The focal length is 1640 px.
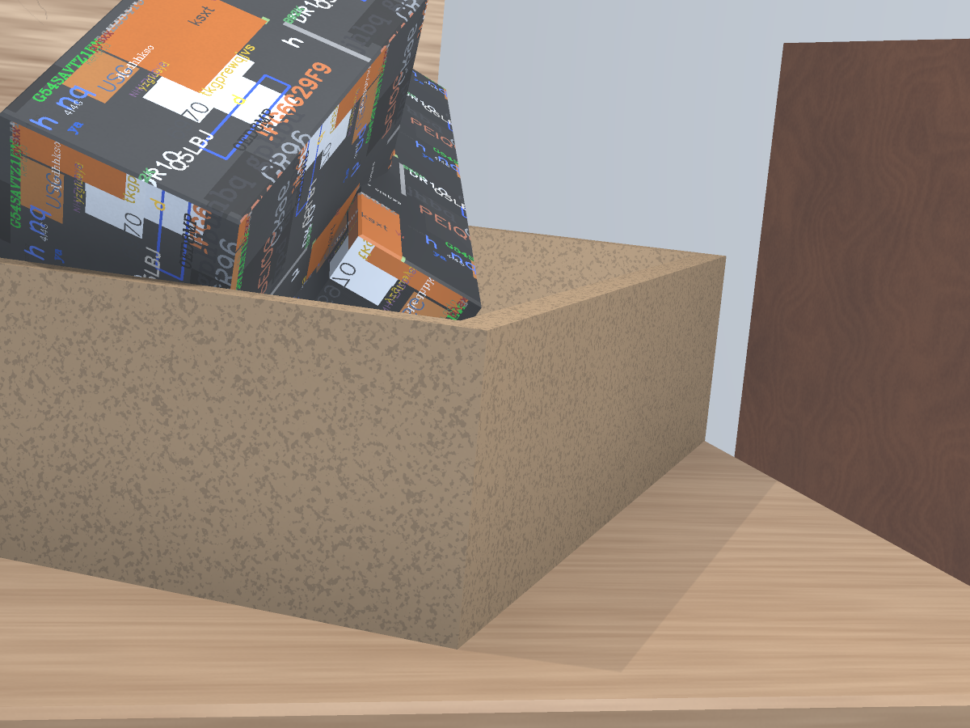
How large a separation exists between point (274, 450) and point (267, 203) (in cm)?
6.3

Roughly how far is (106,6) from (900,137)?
1.701 feet

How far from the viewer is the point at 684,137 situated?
444.2 cm

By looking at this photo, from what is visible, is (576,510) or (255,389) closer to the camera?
(255,389)

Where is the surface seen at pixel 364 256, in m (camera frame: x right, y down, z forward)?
(-0.034, -0.030, 0.462)

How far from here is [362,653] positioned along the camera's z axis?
14.67 inches

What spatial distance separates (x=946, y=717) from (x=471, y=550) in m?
0.12

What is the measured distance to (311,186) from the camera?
43.8 cm

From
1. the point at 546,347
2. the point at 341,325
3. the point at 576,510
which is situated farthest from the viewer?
the point at 576,510

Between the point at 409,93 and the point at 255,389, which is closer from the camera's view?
the point at 255,389

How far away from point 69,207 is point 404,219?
113 mm

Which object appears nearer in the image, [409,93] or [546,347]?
[546,347]

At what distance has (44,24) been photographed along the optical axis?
3.525 feet

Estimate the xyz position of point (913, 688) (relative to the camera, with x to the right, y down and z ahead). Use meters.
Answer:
(0.100, 0.076, 0.384)

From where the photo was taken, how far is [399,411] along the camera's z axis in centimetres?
37.9

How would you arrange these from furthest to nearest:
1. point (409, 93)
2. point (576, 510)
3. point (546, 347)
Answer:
point (409, 93)
point (576, 510)
point (546, 347)

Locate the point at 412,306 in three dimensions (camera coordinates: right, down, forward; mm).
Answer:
(-21, -16, 470)

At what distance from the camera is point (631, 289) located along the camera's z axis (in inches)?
19.73

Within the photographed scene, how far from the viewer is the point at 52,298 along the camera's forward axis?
0.41m

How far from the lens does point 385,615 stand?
1.267 feet

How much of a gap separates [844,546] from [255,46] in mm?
236

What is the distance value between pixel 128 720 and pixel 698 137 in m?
4.19

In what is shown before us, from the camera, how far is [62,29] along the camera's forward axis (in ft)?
3.54
